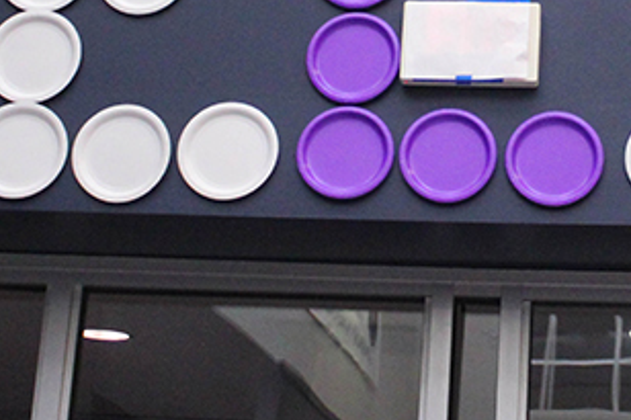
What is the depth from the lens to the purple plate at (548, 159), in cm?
311.1
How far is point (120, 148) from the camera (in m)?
3.172
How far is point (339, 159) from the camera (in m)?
3.139
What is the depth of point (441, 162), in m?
3.123
